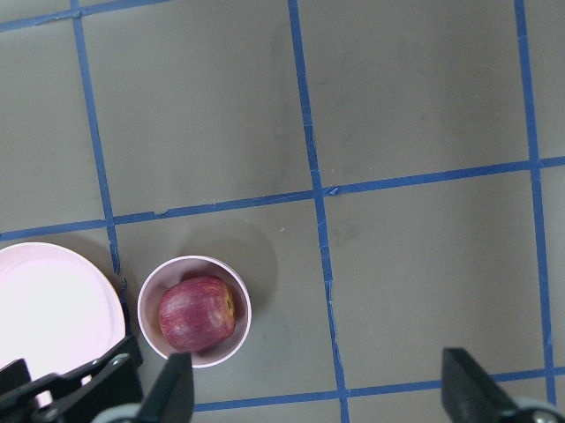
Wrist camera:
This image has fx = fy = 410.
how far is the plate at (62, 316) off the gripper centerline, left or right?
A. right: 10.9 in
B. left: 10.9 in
B
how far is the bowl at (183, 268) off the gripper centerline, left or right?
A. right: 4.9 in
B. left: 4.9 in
B
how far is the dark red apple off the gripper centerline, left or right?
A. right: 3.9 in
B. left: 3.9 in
B
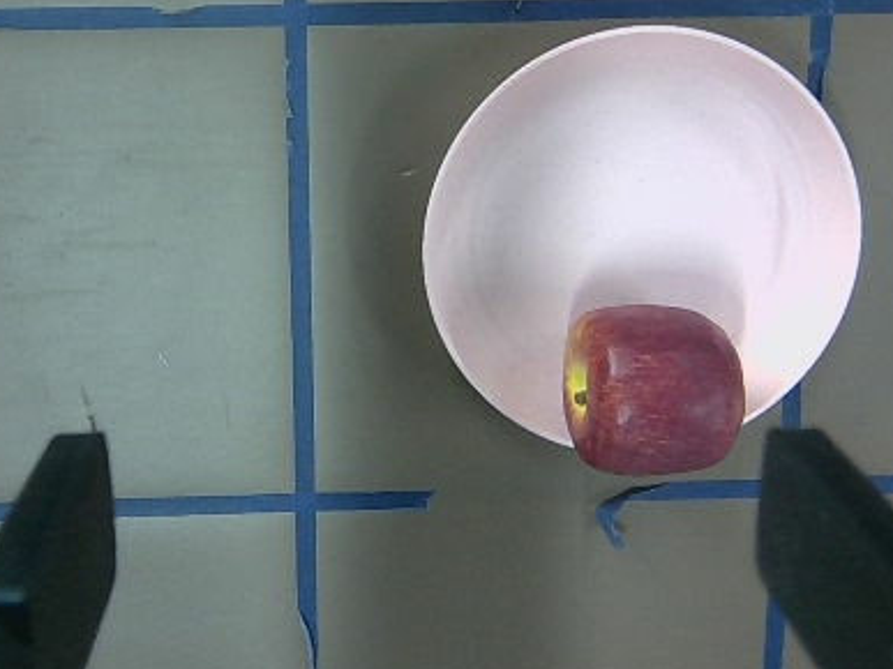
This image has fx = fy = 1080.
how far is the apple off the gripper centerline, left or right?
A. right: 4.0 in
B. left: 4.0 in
A
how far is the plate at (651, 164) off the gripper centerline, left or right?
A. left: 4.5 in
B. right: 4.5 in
B
